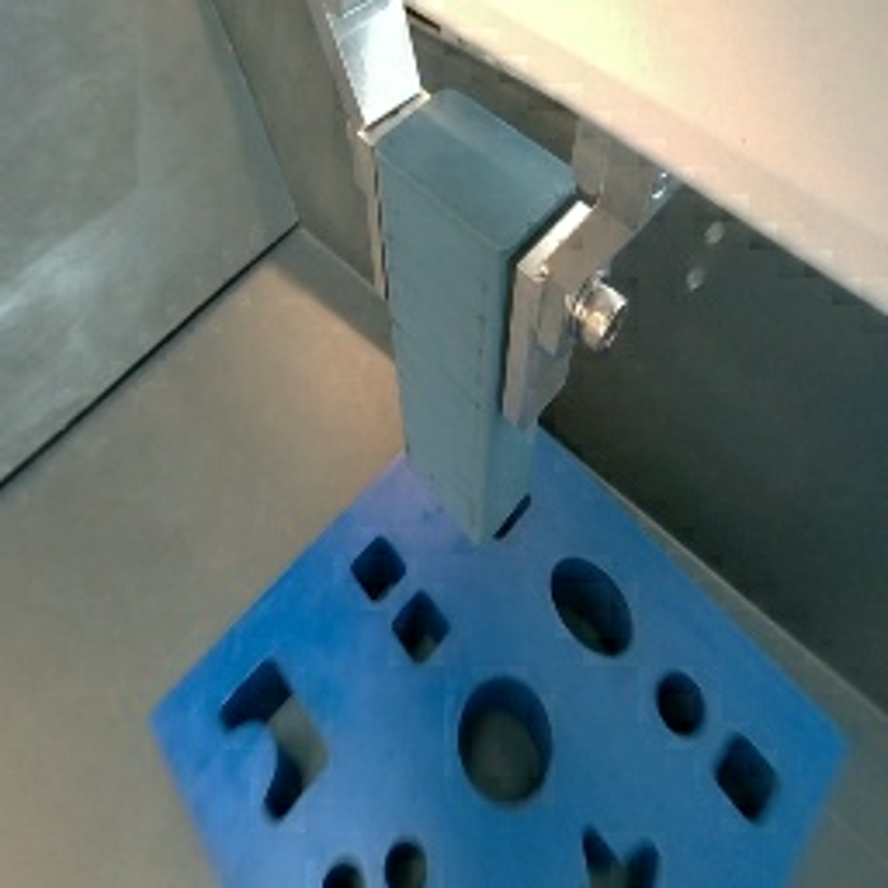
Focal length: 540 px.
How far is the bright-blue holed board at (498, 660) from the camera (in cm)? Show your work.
Real span ≈ 27.2 cm
Opposite edges: (202, 660), (768, 660)
Span in pixels = 768 - 202 = 566 px
Depth = focal length * real span / span in pixels = 540 * 27.2 / 566 = 26.0 cm
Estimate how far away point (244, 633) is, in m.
0.27
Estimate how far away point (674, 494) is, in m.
0.33
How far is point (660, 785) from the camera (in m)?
0.23
